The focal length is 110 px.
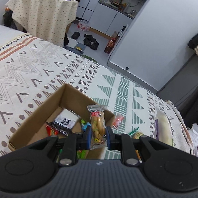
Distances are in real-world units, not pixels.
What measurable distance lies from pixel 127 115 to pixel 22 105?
1.247 ft

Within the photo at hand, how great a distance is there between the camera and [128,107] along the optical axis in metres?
0.474

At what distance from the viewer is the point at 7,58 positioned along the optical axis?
0.354 meters

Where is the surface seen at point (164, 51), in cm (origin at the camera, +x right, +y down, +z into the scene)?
(86.8, -63.5, 121.7)

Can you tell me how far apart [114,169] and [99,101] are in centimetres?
37.8

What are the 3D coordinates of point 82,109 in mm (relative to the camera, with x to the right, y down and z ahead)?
(-46, 28, 302)

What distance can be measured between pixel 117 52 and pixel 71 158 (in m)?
1.545

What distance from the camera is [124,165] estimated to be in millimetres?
57

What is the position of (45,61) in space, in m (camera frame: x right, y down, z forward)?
(-0.237, -0.167, 0.443)

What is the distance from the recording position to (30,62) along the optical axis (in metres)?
0.400

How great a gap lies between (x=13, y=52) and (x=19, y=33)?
22.4cm

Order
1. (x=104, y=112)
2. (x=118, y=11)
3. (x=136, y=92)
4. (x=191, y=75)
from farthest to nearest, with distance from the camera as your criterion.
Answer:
(x=118, y=11), (x=191, y=75), (x=136, y=92), (x=104, y=112)

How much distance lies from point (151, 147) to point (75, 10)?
1.004 meters

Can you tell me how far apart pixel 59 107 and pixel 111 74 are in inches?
13.53

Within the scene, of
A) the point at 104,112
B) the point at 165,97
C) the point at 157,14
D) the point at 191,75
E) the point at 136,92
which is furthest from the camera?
the point at 165,97

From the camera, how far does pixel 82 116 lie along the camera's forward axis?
0.315 m

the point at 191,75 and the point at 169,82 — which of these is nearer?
the point at 191,75

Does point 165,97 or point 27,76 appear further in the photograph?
point 165,97

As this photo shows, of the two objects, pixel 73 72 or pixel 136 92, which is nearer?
pixel 73 72

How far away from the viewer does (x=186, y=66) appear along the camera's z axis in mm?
1194

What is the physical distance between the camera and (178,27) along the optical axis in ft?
3.039

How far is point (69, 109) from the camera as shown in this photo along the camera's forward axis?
1.043 feet

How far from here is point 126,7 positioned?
206.9 centimetres
